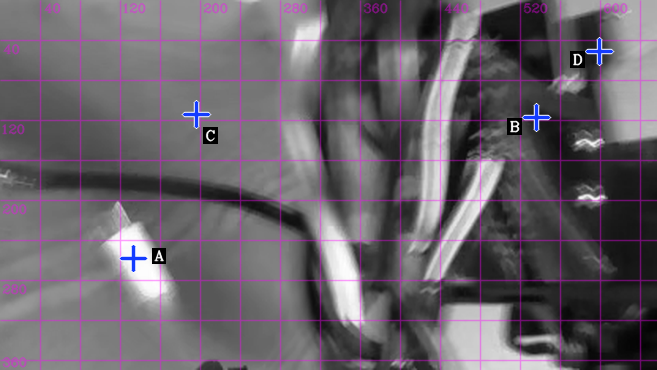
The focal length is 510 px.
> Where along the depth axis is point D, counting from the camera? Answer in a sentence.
Point D appears at a camera distance of 8.5 inches.
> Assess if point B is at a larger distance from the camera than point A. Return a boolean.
False
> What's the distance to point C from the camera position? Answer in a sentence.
Point C lies at roughly 24.4 inches from the camera.
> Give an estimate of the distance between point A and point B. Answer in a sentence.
Between point A and point B, the distance is 14.8 inches.
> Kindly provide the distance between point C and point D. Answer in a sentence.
Going straight from point C to point D covers 19.2 inches.
